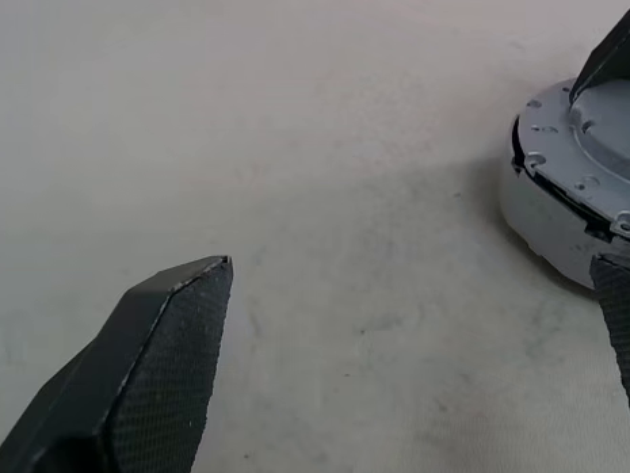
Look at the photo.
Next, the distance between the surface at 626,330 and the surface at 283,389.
About 0.087 metres
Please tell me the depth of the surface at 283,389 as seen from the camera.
About 0.145 metres
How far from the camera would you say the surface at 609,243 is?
About 0.145 metres
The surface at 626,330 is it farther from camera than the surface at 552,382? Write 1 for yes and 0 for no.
0
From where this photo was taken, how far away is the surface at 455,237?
About 0.180 metres
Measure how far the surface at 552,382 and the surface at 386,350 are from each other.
About 0.045 metres
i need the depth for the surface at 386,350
About 0.150 metres
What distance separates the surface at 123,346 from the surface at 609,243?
About 0.132 metres
